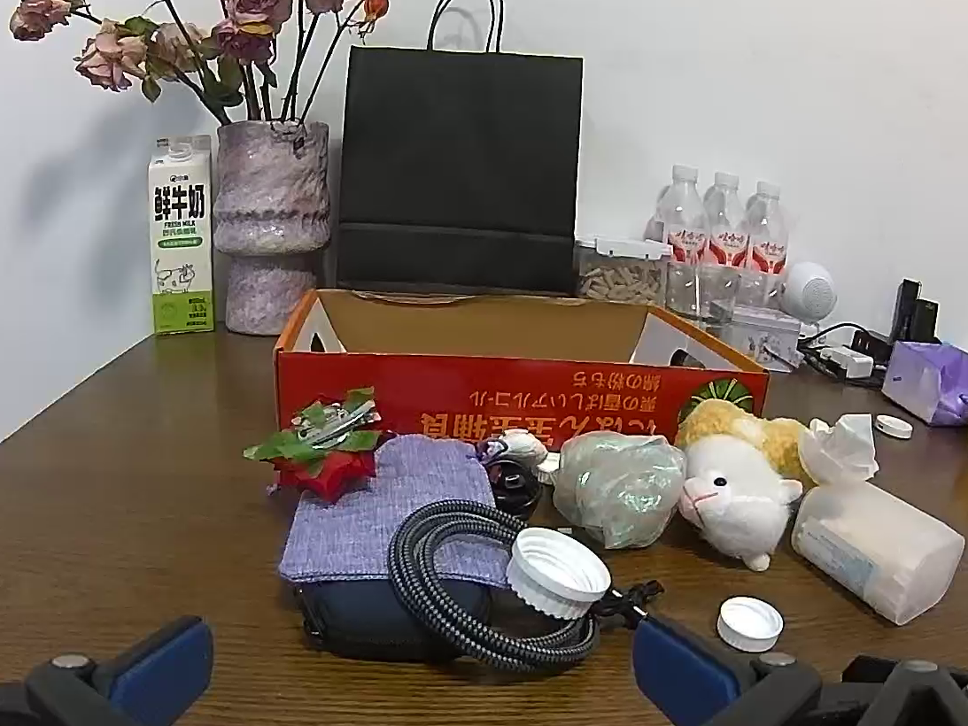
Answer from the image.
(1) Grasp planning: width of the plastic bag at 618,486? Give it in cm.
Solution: roughly 6.3 centimeters
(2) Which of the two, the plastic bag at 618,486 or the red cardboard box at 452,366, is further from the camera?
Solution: the red cardboard box
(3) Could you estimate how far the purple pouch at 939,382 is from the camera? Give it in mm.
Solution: roughly 552 millimeters
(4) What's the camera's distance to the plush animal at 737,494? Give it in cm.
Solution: roughly 30.6 centimeters
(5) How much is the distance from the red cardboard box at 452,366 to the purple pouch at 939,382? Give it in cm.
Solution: roughly 56.8 centimeters
